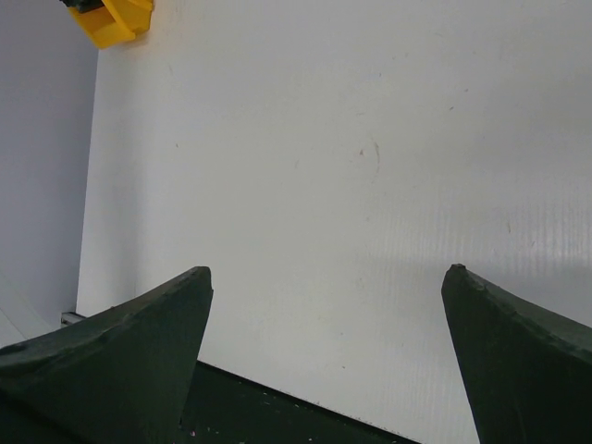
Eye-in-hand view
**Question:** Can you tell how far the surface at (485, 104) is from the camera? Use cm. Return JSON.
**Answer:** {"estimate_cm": 28.3}

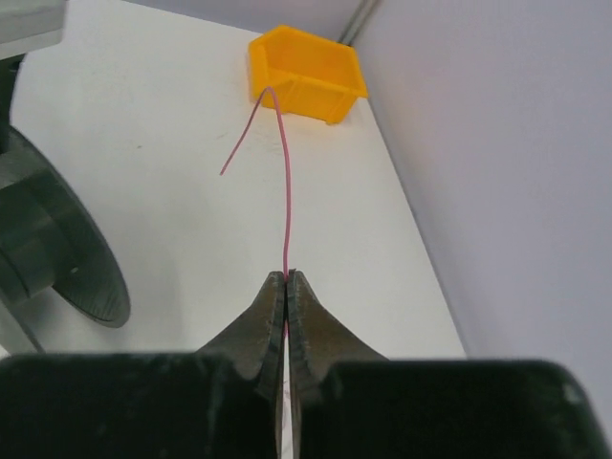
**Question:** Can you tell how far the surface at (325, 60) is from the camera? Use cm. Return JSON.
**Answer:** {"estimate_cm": 72.3}

